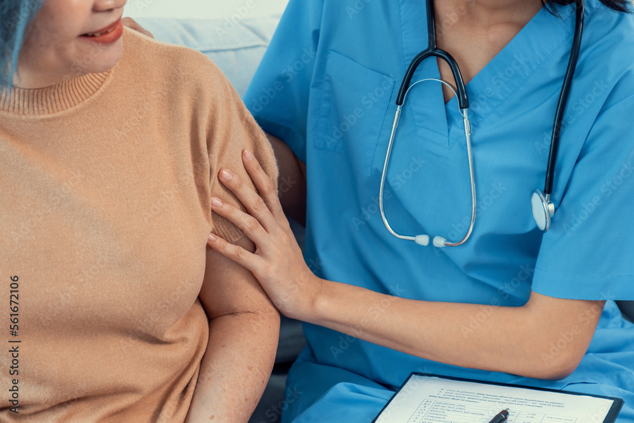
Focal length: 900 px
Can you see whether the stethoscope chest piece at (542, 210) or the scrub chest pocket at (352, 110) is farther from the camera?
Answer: The scrub chest pocket, by depth.
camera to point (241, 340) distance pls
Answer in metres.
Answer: I'd say 0.916m.
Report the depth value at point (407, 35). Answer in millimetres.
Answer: The camera is 1002mm from point (407, 35).
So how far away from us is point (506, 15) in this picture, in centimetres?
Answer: Close to 95.1cm.
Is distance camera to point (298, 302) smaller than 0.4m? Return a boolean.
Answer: False
